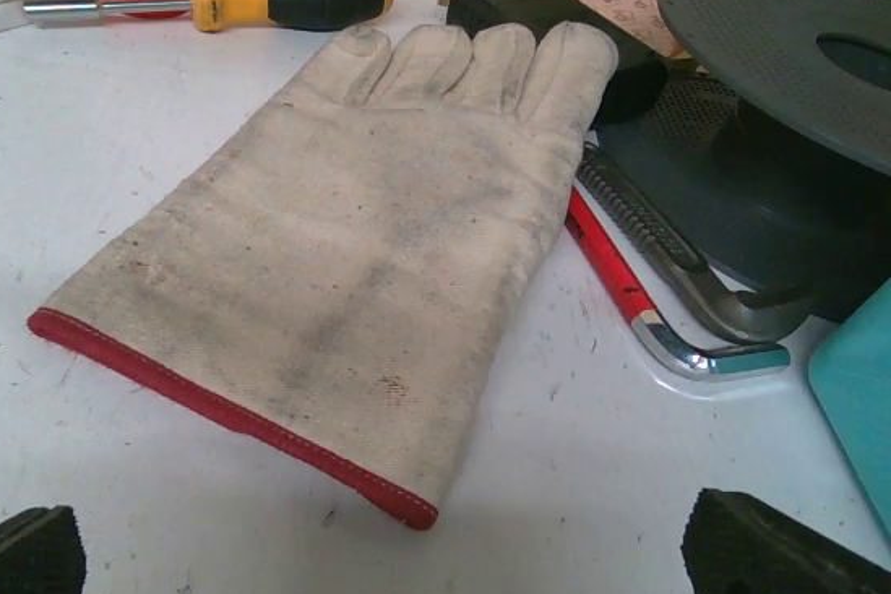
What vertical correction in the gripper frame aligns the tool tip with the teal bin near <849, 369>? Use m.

In gripper coordinates, the vertical correction needed to align with the teal bin near <849, 369> is 0.040 m down.

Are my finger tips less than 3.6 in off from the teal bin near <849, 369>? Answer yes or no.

No.

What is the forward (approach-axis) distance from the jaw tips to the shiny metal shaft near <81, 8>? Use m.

0.257 m in the pointing direction.

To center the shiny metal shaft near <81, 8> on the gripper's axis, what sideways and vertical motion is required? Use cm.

Aligning the claw with the shiny metal shaft near <81, 8> in the gripper's own frame takes 14.1 cm left and 6.8 cm up.

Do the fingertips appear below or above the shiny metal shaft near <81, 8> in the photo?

In the photo, the fingertips are below the shiny metal shaft near <81, 8>.

